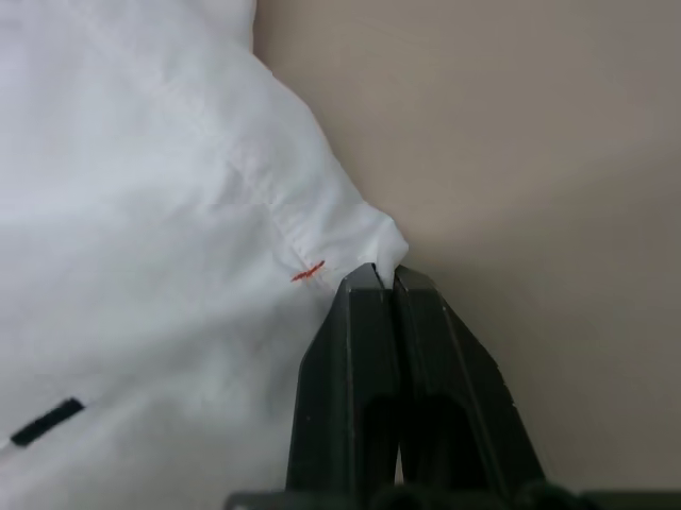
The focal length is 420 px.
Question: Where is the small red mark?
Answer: The small red mark is on the white fabric, next to the gripper's tips.

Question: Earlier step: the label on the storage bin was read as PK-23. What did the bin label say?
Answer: PK-23

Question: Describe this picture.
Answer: A black gripper is at the edge of a white piece of fabric with a small red mark and a dark dash, against a plain beige surface.

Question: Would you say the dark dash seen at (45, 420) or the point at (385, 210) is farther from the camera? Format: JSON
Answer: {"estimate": "point at (385, 210)"}

